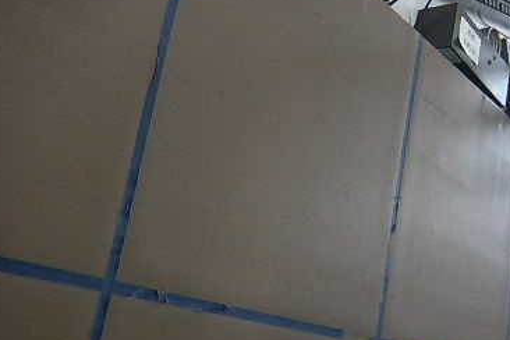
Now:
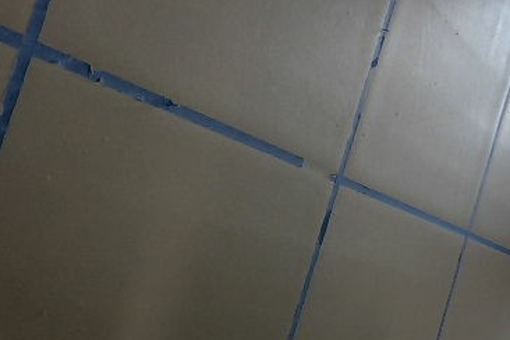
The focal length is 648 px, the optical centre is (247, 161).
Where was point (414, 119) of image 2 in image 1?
[436, 270]
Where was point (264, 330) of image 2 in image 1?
out of view
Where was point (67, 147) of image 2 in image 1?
out of view
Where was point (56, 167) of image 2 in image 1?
out of view
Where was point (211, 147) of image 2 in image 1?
[262, 338]
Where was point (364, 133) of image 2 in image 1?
[393, 294]
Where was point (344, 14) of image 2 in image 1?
[361, 193]
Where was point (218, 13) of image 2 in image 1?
[255, 220]
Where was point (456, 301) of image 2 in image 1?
out of view
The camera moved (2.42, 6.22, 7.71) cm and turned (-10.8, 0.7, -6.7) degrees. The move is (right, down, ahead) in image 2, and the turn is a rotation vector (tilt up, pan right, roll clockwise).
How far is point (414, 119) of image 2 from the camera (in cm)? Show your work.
Match in image 1: (436, 270)
Lens distortion: small
With the camera's turn undone = (436, 270) rotated by (10.8, -0.7, 6.7) degrees = (418, 167)
Parallax in y = 167 - 119 = 48 px
Pixels from centre = 167 - 161 = 6 px
Depth = (focal length * move down - pixels from centre * move ahead) / parallax = (648 * 6.22 - 6 * 7.71) / 48 = (4030.56 - 46.26) / 48 = 3984.3 / 48 = 83.0 cm
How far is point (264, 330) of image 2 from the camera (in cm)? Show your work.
Match in image 1: out of view, so can't triangulate
Depth ≈ 66.1 cm
